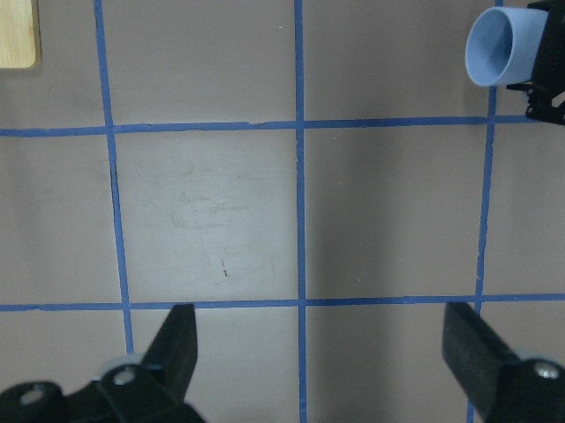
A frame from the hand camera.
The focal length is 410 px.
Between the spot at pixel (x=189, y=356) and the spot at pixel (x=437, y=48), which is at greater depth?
The spot at pixel (x=437, y=48)
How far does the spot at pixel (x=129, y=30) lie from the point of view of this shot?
Approximately 50.0 centimeters
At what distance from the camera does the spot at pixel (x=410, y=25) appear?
Approximately 49.7 centimeters
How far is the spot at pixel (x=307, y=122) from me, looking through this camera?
Approximately 52.0 centimeters
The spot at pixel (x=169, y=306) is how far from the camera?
Approximately 56.7 centimeters
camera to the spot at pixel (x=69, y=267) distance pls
Approximately 55.7 centimeters
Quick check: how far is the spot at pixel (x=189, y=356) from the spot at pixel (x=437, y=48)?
Approximately 49.0 centimeters
